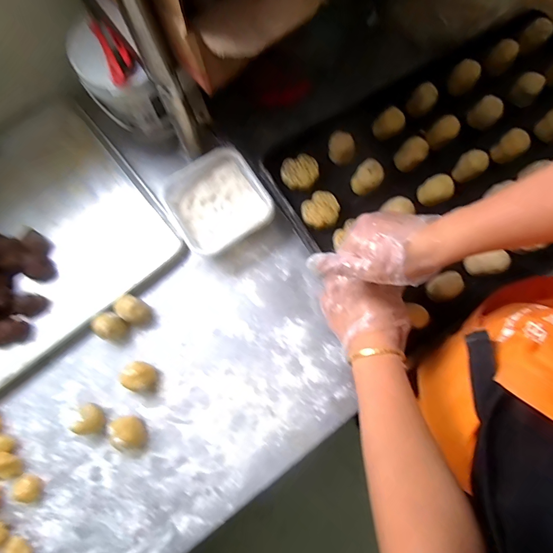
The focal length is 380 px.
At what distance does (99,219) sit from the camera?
28.08 inches

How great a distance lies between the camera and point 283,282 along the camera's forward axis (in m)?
0.67

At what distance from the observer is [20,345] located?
651mm

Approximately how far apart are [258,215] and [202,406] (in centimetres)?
33.0

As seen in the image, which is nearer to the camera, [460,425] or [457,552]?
[457,552]

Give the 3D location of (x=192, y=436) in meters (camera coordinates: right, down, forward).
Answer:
(-0.135, 0.256, 0.608)

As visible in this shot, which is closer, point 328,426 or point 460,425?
point 460,425

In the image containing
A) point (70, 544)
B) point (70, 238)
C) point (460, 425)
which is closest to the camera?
point (460, 425)

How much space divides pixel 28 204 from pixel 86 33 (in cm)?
32.1

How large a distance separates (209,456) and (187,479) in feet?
0.15

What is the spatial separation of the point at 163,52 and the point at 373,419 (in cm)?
50.9

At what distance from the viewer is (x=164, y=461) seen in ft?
1.97

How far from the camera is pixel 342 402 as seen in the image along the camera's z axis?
0.61m

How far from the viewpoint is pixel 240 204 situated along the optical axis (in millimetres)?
671

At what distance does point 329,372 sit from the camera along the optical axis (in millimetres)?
626

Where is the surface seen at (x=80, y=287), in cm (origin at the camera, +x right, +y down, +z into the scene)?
(-35.9, 2.0, 69.3)

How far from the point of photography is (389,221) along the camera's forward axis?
43.2 cm

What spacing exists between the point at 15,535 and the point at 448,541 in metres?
0.61

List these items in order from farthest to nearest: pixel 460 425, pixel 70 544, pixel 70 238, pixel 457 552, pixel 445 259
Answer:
pixel 70 238
pixel 70 544
pixel 460 425
pixel 445 259
pixel 457 552

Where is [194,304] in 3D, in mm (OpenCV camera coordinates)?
(-144, 50, 665)

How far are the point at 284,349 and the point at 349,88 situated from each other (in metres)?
0.60

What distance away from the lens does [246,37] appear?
1.330 ft

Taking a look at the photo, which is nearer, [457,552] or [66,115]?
[457,552]
